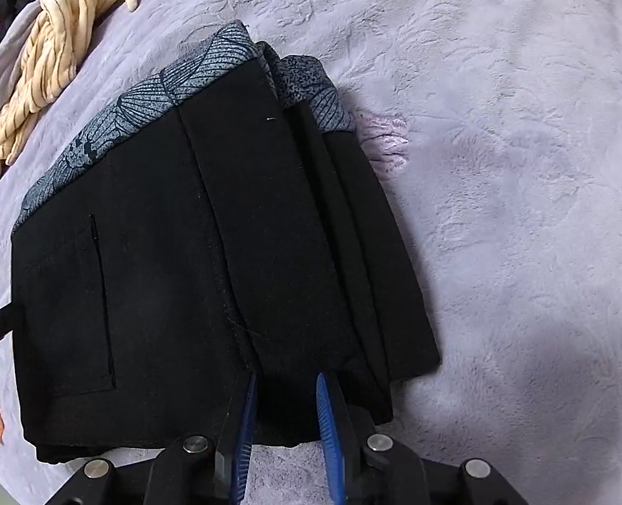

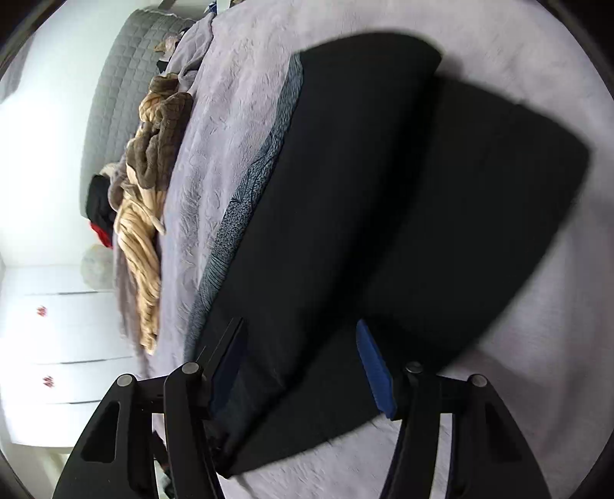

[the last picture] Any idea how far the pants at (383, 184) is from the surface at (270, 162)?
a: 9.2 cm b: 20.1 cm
a
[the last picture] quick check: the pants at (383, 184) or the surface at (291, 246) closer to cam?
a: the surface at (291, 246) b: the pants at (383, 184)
b
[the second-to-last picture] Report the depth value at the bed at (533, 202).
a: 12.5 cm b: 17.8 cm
a
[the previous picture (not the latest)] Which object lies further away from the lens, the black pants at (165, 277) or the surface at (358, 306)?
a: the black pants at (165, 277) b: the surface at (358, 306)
a
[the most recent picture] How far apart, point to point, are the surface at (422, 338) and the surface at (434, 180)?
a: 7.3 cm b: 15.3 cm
a
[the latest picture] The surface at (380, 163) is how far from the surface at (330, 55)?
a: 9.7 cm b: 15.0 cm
a
